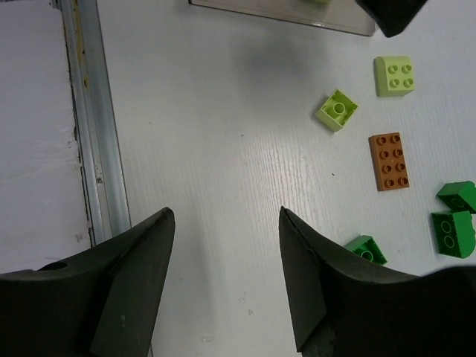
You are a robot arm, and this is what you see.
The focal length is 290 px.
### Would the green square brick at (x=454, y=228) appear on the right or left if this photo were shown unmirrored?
Right.

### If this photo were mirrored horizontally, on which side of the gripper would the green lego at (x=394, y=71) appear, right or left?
Left.

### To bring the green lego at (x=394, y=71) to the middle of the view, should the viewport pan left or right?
Right.

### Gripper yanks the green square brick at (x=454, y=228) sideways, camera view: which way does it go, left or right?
Left.

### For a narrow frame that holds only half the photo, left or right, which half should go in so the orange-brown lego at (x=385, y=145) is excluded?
Left.

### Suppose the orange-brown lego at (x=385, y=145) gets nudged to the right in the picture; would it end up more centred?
No.

